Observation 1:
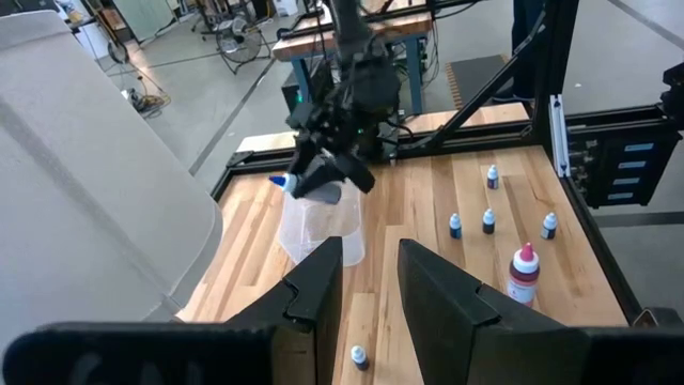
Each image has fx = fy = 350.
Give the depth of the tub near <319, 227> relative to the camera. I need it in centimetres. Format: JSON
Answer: {"answer_cm": 69}
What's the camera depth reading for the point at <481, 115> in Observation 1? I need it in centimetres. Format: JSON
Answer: {"answer_cm": 85}
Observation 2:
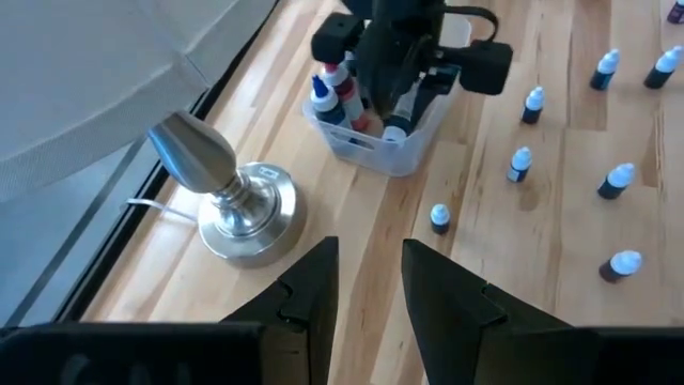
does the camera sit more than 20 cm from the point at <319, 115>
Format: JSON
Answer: {"answer": true}
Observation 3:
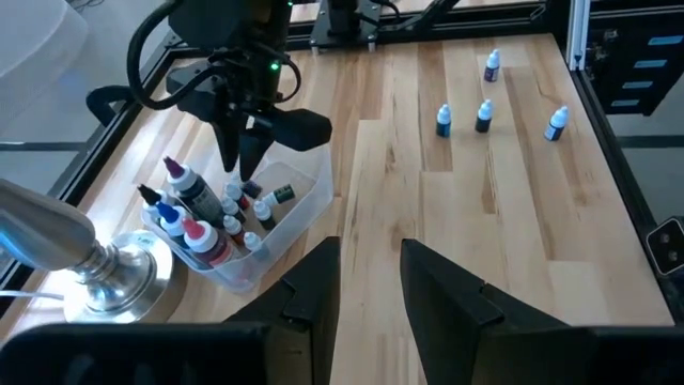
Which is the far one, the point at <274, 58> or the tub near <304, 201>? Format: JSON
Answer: {"answer": "tub near <304, 201>"}
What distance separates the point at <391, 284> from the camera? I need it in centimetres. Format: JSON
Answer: {"answer_cm": 38}
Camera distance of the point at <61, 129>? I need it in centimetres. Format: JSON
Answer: {"answer_cm": 212}
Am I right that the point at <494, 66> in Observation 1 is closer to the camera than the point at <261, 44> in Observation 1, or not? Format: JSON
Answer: {"answer": true}
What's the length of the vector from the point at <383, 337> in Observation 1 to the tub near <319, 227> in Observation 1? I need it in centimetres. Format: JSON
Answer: {"answer_cm": 26}
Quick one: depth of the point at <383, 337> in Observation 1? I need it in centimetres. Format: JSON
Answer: {"answer_cm": 50}
